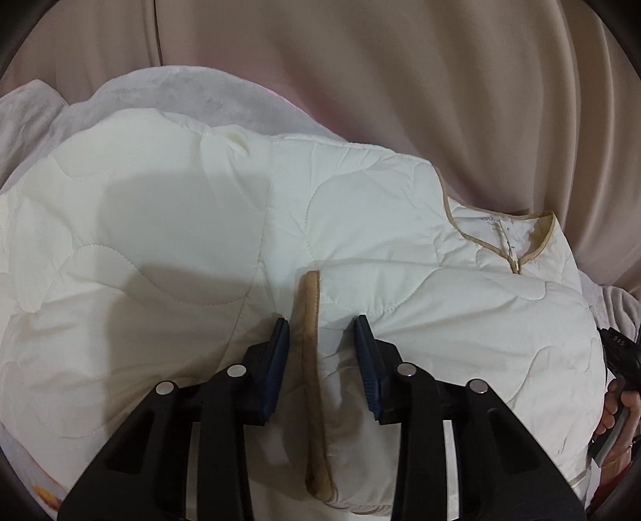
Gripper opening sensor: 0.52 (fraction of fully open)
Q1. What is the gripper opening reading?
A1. 0.52 of fully open

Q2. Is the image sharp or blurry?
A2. Mostly sharp

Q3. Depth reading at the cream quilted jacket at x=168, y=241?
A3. 92mm

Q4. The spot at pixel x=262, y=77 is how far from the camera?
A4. 193mm

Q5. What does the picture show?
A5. A black two-jaw gripper reaches over a cream quilted garment with tan trim, lying on pale fabric in front of a beige cloth, with a hand holding a black tool at the right edge.

